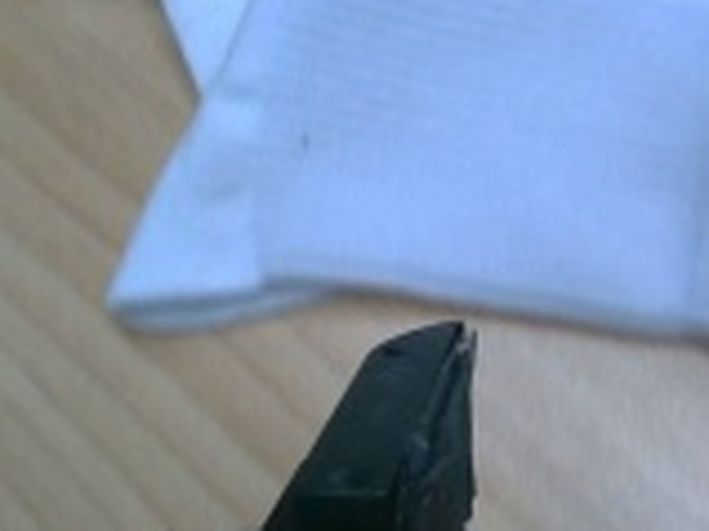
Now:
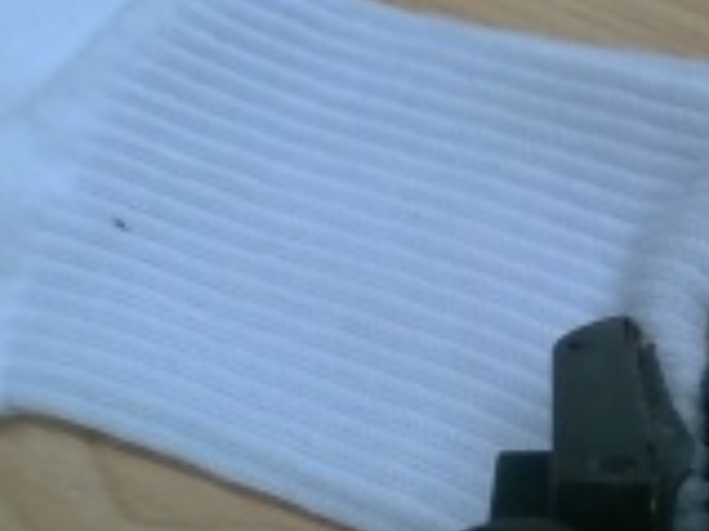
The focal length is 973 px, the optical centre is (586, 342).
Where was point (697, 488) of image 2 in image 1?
moved
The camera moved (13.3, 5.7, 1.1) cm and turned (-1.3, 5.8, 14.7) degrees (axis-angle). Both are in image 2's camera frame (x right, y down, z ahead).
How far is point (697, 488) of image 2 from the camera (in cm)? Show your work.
In image 1: it moved, so can't triangulate
Depth ≈ 9.1 cm
